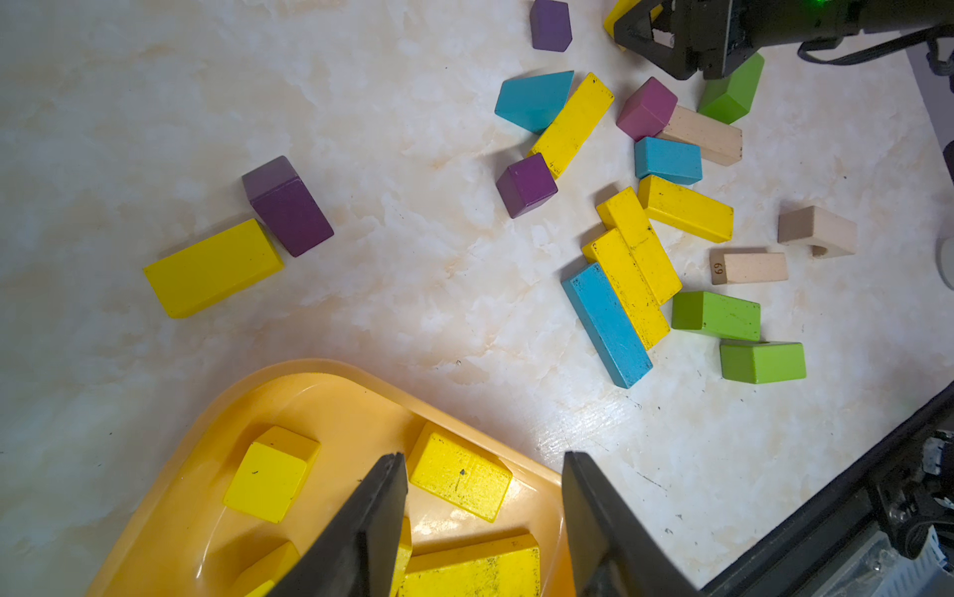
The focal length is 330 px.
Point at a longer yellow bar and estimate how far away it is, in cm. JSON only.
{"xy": [674, 204], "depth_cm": 28.4}
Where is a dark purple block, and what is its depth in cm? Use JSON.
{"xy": [524, 185], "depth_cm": 23.1}
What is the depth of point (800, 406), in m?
0.318
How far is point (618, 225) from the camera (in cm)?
26.7
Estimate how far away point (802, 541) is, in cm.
29.9
